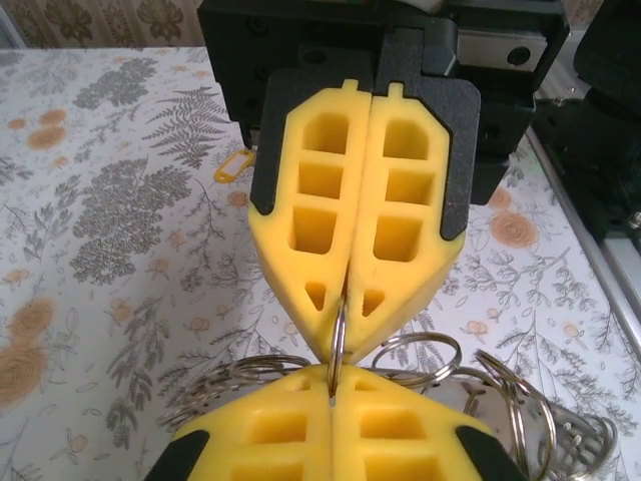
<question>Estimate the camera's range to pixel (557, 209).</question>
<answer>35.1 cm</answer>
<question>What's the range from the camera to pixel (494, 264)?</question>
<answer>31.7 cm</answer>
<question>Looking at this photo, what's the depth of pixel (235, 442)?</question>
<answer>6.1 cm</answer>
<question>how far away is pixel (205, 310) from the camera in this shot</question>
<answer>29.5 cm</answer>
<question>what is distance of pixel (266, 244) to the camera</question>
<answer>8.9 cm</answer>
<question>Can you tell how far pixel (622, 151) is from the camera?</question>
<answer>34.8 cm</answer>
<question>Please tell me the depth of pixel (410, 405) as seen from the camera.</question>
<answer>7.0 cm</answer>
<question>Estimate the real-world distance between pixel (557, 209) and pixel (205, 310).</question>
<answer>31.7 cm</answer>
